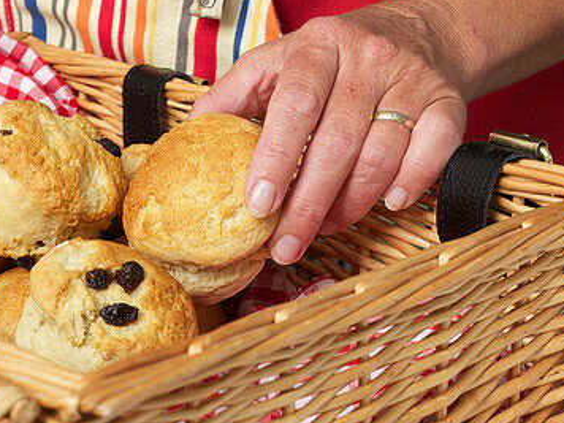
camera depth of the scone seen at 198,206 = 862 millimeters
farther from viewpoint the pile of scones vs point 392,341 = the pile of scones
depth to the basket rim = 733 millimeters
